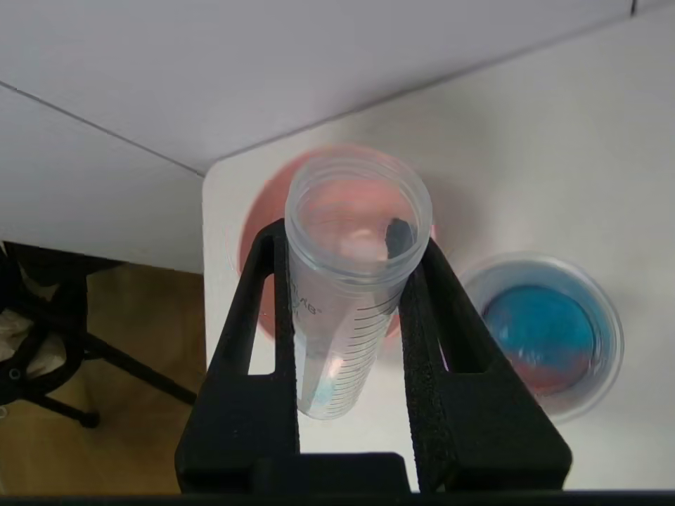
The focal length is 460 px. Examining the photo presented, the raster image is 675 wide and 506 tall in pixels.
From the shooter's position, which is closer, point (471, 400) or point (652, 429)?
point (471, 400)

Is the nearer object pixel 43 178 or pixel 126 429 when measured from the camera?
pixel 43 178

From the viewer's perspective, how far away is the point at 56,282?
0.89 m

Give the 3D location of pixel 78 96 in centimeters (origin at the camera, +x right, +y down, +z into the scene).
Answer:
(-19.8, -12.0, 33.0)

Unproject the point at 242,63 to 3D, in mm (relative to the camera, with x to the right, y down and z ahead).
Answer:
(-69, -137, 321)

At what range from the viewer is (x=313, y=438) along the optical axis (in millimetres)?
379

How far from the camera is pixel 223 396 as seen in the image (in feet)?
0.24

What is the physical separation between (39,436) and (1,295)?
1343mm

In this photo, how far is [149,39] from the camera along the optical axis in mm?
284

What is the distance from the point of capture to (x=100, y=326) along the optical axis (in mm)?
1633

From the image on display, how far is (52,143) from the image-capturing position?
1.284 ft

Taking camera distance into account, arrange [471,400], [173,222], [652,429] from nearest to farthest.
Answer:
[471,400] → [652,429] → [173,222]

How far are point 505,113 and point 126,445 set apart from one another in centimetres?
164.9

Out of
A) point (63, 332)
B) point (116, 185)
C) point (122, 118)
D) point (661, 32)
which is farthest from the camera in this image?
point (63, 332)

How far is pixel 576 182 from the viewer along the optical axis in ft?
1.07

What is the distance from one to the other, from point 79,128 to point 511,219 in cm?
36.0

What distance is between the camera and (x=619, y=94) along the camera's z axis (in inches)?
12.72

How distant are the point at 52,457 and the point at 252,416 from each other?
211.5 centimetres

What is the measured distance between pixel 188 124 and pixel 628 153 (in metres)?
0.34

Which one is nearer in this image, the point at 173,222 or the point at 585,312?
the point at 585,312

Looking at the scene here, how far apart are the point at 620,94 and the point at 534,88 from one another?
5.5 cm

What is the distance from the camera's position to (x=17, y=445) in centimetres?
181.2

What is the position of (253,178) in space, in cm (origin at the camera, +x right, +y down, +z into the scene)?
(-8.4, -7.4, 44.7)
